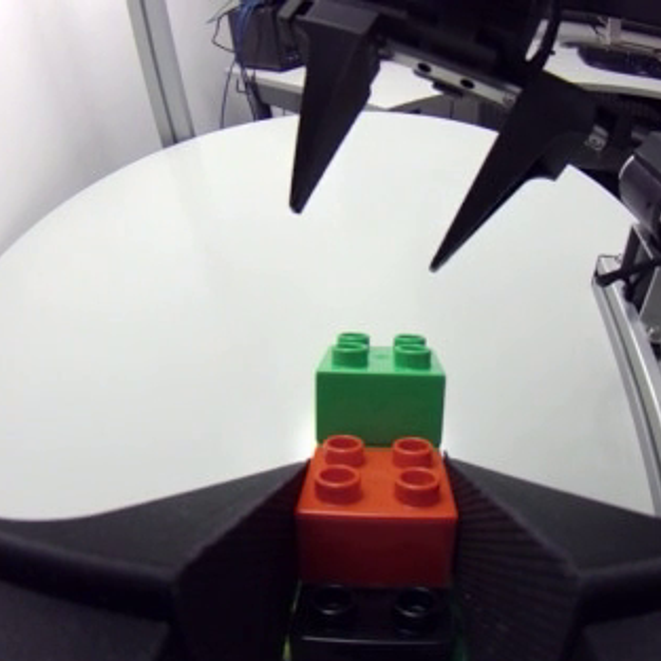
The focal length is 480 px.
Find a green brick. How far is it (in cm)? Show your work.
Pixel: (379, 389)
Edges: (315, 389), (444, 389)
Span in pixels = 444 - 315 = 129 px
Physical span ≈ 3.2 cm
Distance = focal length × physical span / span in pixels = 480 × 3.2 / 129 = 11.9 cm
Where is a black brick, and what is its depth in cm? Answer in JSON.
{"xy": [376, 632], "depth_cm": 7.7}
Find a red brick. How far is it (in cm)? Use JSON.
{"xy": [376, 480], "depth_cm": 9.9}
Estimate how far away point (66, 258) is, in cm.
57.7
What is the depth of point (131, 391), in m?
0.396
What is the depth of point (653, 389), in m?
0.303
